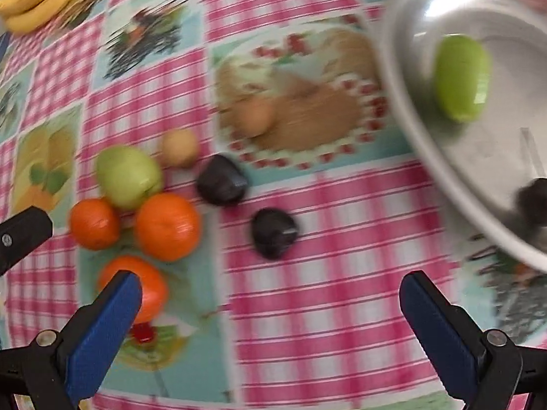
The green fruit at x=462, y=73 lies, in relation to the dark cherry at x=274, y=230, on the right side of it in the image.
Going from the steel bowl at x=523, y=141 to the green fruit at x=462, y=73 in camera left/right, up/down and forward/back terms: 0.057 metres left, 0.032 metres up and 0.009 metres back.
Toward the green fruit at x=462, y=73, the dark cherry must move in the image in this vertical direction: up.
